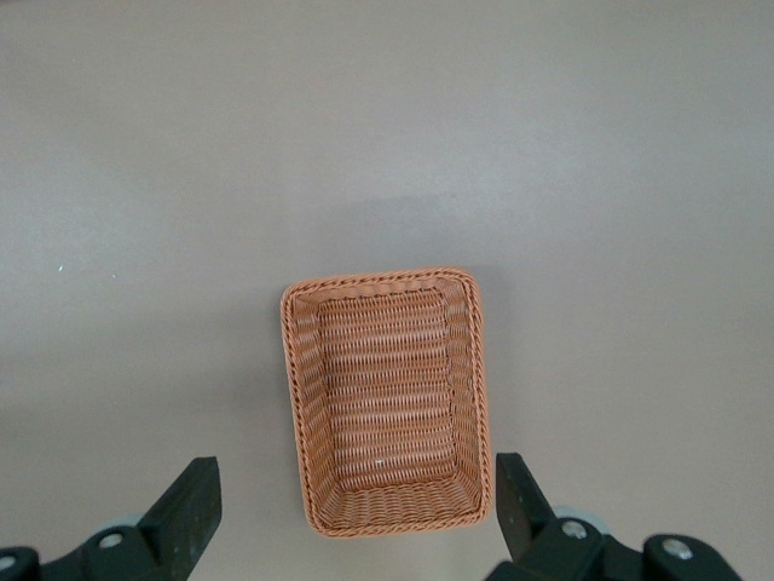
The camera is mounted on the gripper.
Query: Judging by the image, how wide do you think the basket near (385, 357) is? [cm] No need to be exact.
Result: 24 cm
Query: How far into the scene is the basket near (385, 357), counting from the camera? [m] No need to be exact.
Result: 0.64 m
